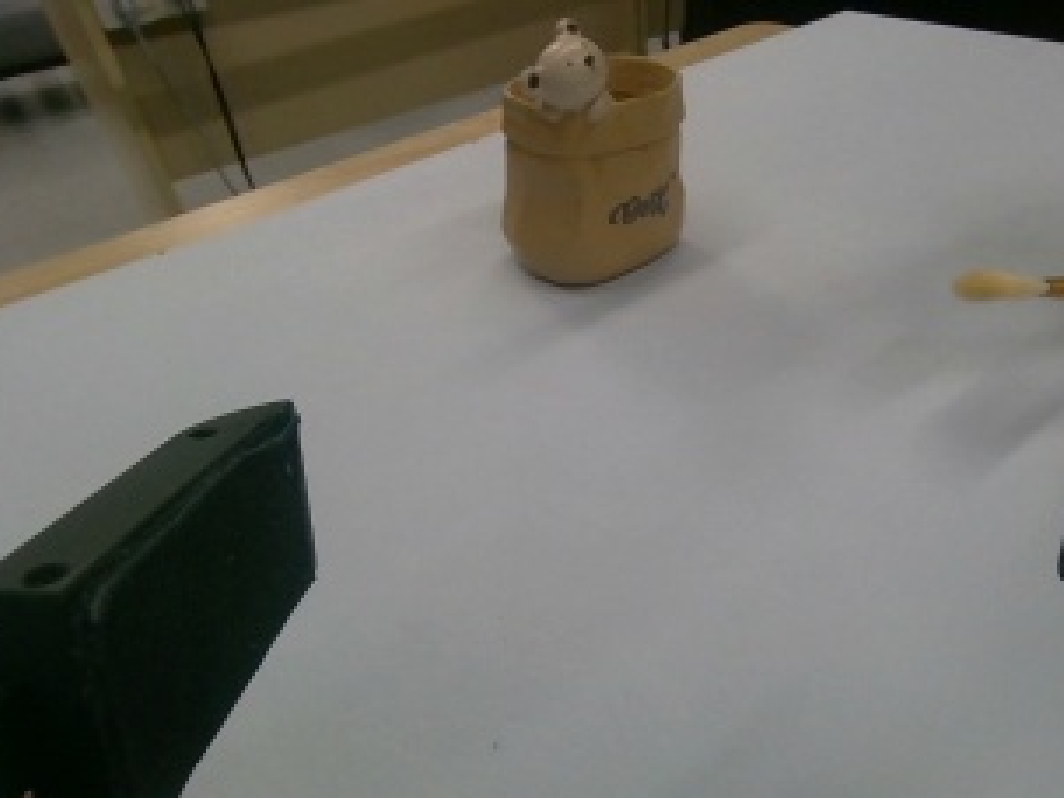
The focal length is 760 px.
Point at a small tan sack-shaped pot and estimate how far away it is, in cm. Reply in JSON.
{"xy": [593, 204], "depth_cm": 31.5}
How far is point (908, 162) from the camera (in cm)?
41.9
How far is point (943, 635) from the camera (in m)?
0.197
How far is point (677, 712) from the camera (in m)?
0.187
